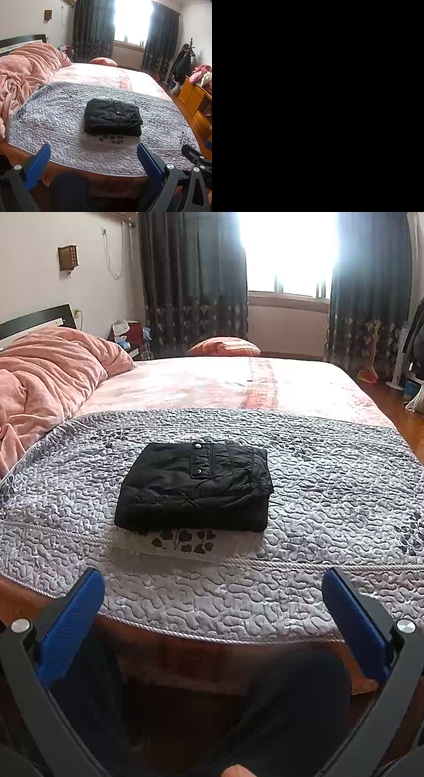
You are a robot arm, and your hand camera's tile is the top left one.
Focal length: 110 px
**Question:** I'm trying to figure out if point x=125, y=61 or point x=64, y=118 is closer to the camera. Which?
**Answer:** Point x=64, y=118 is closer to the camera.

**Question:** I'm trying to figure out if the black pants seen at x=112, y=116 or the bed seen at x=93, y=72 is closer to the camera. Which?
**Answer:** The black pants is closer to the camera.

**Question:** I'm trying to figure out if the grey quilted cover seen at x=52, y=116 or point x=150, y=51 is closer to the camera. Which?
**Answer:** The grey quilted cover seen at x=52, y=116 is closer to the camera.

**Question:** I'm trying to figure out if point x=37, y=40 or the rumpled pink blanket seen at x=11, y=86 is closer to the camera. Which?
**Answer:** The rumpled pink blanket seen at x=11, y=86 is closer to the camera.

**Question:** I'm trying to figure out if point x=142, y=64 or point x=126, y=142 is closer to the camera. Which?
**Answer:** Point x=126, y=142 is closer to the camera.

